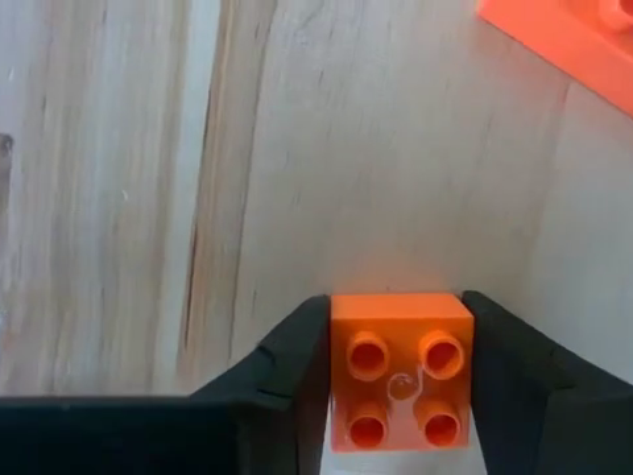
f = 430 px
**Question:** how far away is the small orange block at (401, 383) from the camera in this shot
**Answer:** 3.5 inches.

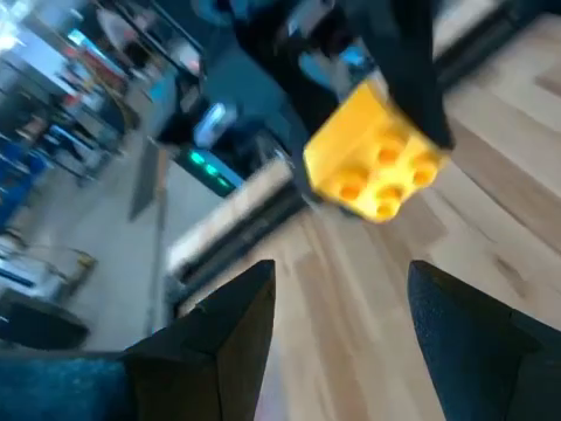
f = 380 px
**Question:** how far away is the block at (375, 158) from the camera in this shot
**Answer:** 4.3 inches.

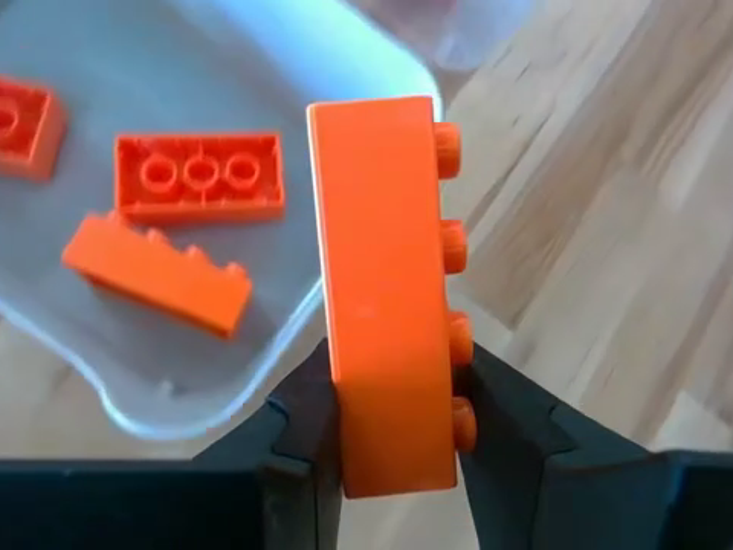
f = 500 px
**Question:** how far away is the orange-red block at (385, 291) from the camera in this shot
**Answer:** 3.3 inches.

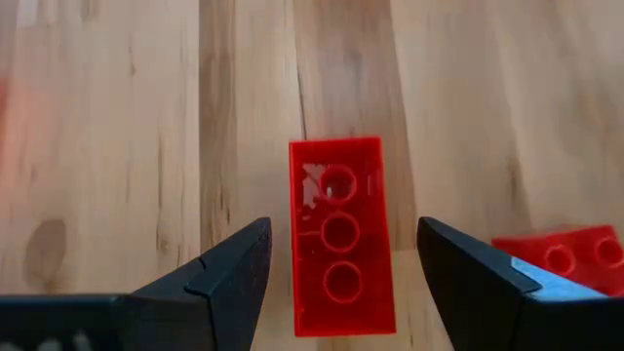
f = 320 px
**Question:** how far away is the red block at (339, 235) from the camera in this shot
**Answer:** 4.1 inches.

